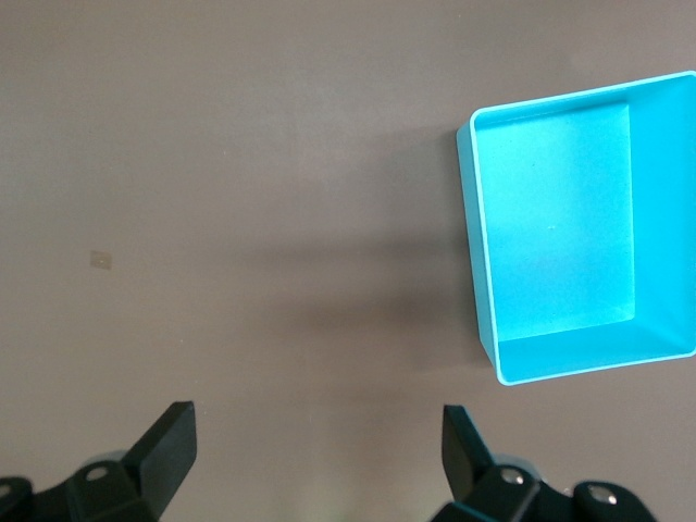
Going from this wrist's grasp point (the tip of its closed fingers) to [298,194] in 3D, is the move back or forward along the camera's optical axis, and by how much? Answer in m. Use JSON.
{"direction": "forward", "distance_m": 0.383}

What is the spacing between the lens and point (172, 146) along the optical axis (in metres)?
0.53

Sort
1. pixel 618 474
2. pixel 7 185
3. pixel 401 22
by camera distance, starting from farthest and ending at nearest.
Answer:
1. pixel 618 474
2. pixel 7 185
3. pixel 401 22

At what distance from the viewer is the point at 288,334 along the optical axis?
1.915ft

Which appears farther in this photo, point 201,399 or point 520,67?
point 201,399

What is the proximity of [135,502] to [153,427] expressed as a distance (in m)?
0.04

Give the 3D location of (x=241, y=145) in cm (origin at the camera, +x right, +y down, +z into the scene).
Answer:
(-13.8, -15.0, 53.4)

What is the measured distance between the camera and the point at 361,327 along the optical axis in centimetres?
58.3

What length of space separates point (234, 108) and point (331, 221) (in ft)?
0.61

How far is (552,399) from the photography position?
605 millimetres

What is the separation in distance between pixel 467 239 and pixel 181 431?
18.84 inches

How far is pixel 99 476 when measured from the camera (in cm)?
10.4

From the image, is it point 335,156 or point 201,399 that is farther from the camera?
point 201,399

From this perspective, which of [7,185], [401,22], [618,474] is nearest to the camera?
[401,22]

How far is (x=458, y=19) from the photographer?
50.6 centimetres

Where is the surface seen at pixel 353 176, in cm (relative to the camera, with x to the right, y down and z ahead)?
(0.4, -11.1, 54.3)

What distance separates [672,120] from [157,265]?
64.6cm

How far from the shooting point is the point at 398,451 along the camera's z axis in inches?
24.38

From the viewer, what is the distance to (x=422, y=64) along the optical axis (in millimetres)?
516

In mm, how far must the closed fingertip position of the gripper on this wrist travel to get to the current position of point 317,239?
406

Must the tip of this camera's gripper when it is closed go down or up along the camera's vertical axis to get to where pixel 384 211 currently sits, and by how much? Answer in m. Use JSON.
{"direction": "up", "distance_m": 0.127}

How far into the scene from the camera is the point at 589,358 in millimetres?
496

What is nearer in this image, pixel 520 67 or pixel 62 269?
pixel 520 67

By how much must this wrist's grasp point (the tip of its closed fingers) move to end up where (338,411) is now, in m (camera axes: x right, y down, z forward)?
(-0.006, 0.155, 0.443)

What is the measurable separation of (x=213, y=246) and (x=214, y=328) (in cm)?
11.6

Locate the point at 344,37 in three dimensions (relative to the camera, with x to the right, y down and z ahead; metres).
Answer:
(-0.008, -0.274, 0.510)

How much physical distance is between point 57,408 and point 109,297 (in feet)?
0.63
